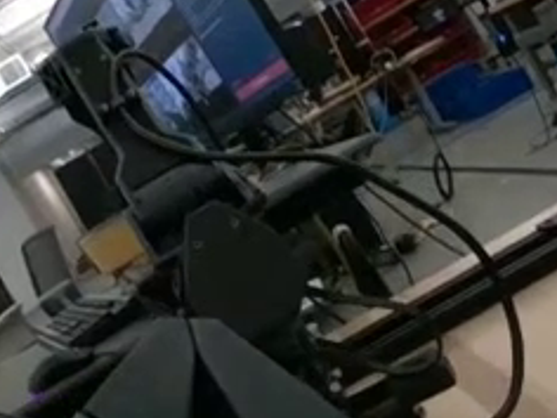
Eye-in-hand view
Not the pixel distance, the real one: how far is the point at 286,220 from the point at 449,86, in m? 5.11 m.
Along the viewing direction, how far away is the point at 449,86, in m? 6.25 m.
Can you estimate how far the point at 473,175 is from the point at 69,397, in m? 4.73 m.
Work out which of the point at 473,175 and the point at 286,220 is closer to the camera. The point at 286,220.
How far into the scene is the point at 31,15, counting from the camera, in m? 4.99 m.
